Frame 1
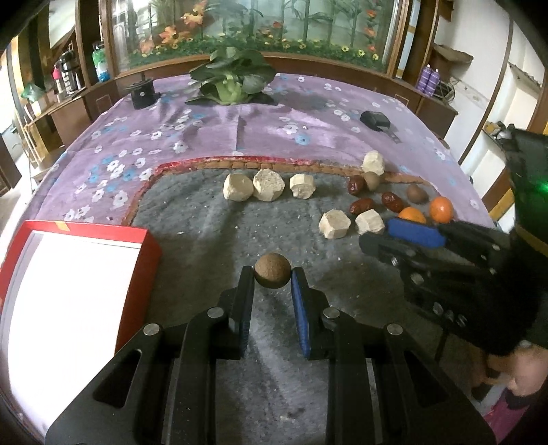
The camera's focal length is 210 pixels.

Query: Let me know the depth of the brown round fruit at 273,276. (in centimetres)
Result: 11.2
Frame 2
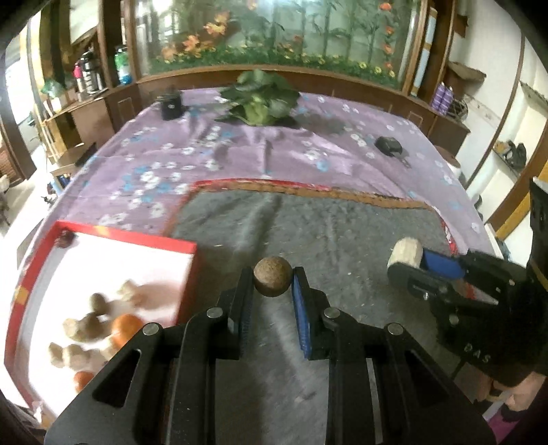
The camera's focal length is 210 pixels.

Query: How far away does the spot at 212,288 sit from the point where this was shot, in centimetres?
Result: 18.7
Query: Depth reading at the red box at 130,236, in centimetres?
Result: 19.1
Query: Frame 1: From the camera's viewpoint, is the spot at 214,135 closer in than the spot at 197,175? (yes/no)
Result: No.
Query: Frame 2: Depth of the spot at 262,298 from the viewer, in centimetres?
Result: 18.6
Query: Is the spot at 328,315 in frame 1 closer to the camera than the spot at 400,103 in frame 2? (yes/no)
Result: Yes.
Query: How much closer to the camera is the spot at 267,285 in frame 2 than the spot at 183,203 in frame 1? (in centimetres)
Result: 8.8
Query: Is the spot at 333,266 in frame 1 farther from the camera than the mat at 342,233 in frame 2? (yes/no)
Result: No.
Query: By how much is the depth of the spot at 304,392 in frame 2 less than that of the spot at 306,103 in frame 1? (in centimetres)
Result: 25.1
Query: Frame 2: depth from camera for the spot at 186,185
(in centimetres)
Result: 28.0
